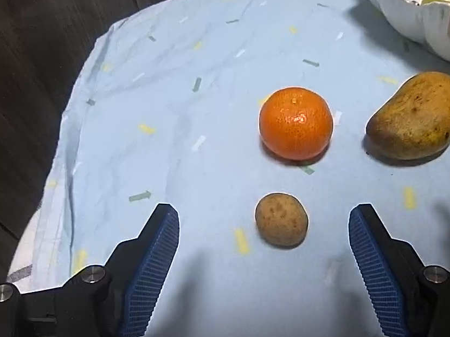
- Estimate the small brown fruit's real width, not how big it looks in the image. (in centimeters) Digits only.
= 2.6
- Where along the depth axis is the small brown fruit, counting from the camera in centimeters? Digits only.
= 15.2
